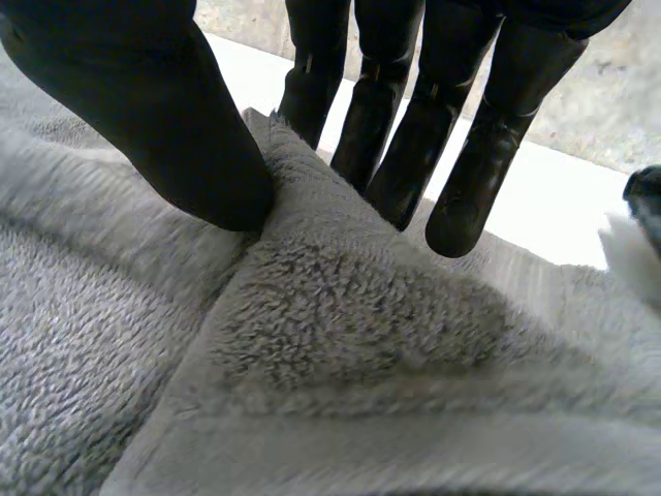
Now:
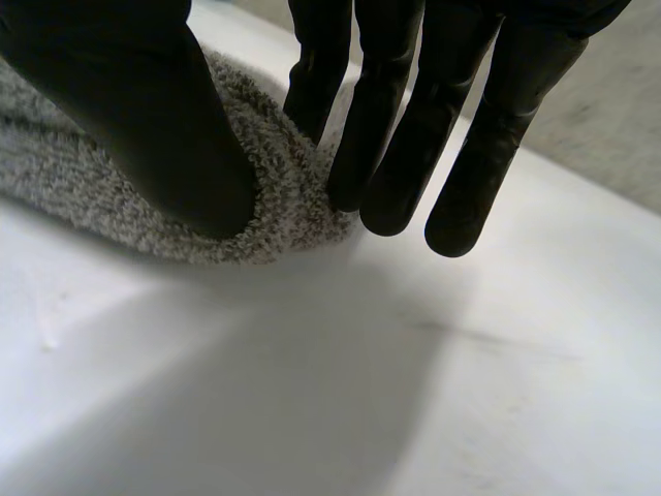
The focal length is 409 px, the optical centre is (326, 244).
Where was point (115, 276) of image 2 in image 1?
out of view
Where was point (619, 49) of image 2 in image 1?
out of view
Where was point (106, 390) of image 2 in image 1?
out of view
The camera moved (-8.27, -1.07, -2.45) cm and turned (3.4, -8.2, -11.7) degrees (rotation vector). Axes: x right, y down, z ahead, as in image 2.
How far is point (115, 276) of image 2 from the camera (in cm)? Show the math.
Same point in image 1: out of view, so can't triangulate
Estimated depth ≈ 15.6 cm
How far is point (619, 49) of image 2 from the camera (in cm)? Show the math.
Same point in image 1: out of view, so can't triangulate
Estimated depth ≈ 49.7 cm
